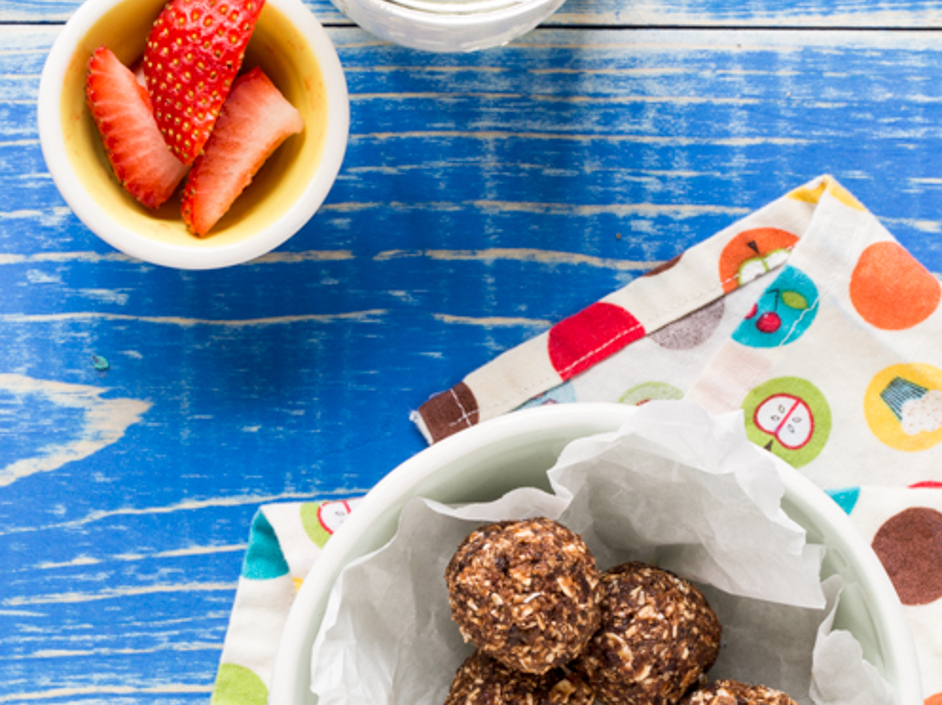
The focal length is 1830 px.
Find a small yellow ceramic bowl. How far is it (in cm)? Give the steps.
Location: (270, 186)
Opposite edges: (42, 91), (345, 144)
Apparent size = √((345 − 42)² + (144 − 91)²) = 308 px
True size ≈ 7.3 cm
Distance = focal length × true size ÷ apparent size = 1830 × 7.3 ÷ 308 = 43.4 cm
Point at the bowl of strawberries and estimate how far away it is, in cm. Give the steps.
Location: (194, 114)
Opposite edges: (69, 23), (319, 205)
Apparent size = √((319 − 69)² + (205 − 23)²) = 309 px
True size ≈ 7.3 cm
Distance = focal length × true size ÷ apparent size = 1830 × 7.3 ÷ 309 = 43.2 cm
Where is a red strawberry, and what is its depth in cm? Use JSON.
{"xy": [198, 61], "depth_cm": 42.4}
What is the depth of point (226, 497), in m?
0.47
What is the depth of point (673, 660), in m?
0.40
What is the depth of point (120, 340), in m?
0.47
